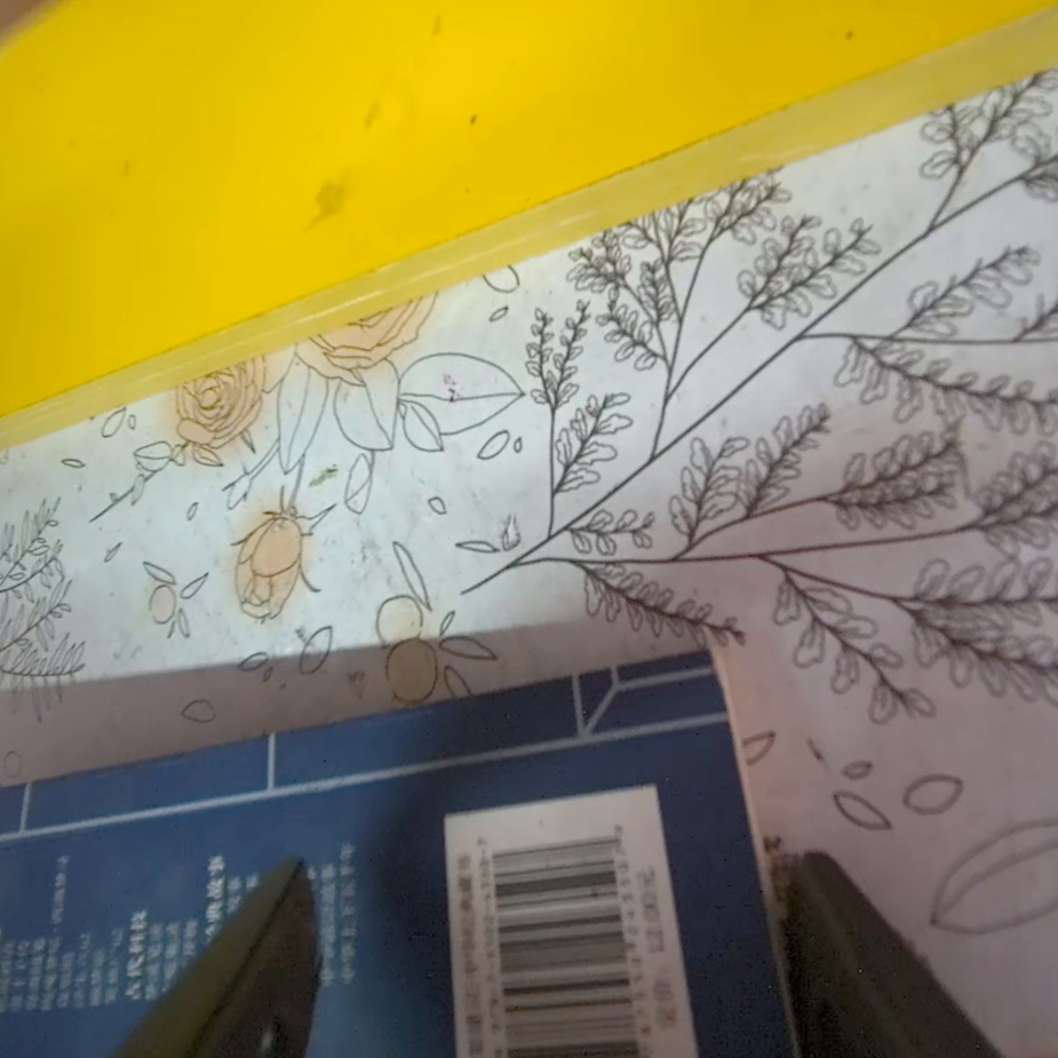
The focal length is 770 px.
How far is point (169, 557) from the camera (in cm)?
16.0
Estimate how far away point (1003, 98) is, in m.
0.103
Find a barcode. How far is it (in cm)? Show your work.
Location: (559, 906)
Edges: (499, 967), (628, 949)
Span in the image = √((628 - 499)² + (967 - 949)²) = 130 px
Real span ≈ 1.6 cm
Distance from the camera = focal length × real span / span in the image = 770 × 1.6 / 130 = 9.5 cm
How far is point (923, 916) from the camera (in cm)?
9.2
